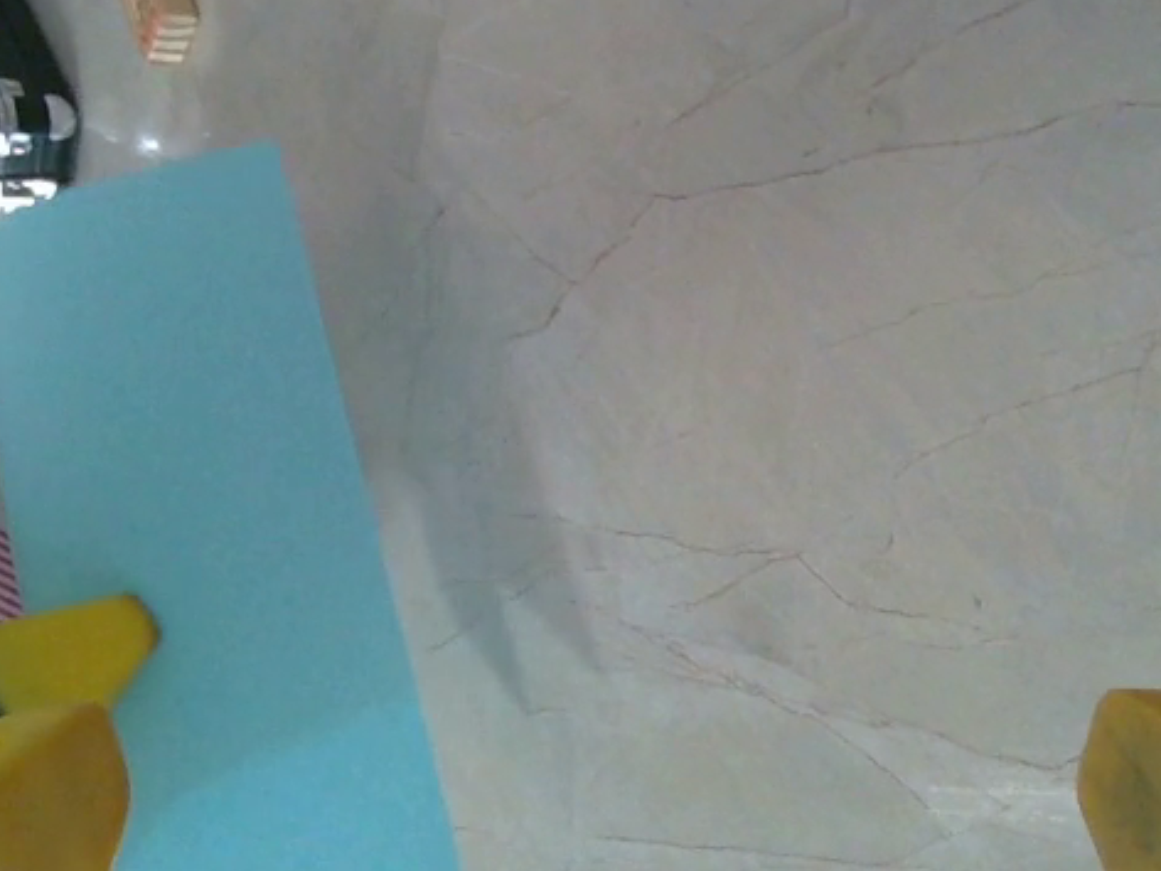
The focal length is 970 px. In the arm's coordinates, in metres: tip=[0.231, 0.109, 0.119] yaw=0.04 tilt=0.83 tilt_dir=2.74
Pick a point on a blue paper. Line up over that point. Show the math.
Blue paper: at (156, 360)
Where the gripper would land: (1040, 515)
Error right in the picture ≈ -0.181 m
Error up in the picture ≈ 0.022 m
Picture right, in the arm's axes = (cos(yaw), sin(yaw)) = (cos(0.04), sin(0.04)) = (0.999, 0.040)
Picture up, in the arm's axes = (-sin(yaw), cos(yaw)) = (-0.040, 0.999)
Move = error right × picture right + error up × picture up = -0.181 × (0.999, 0.040) + 0.022 × (-0.040, 0.999) = (-0.182, 0.015) m
Target = tip + move = (0.231, 0.109) + (-0.182, 0.015) = (0.049, 0.124) m
Distance to move = √((-0.182)² + 0.015²) = 0.183 m
Lined up before the move (within 0.02 m)? 0.183 ≥ 0.02, so no
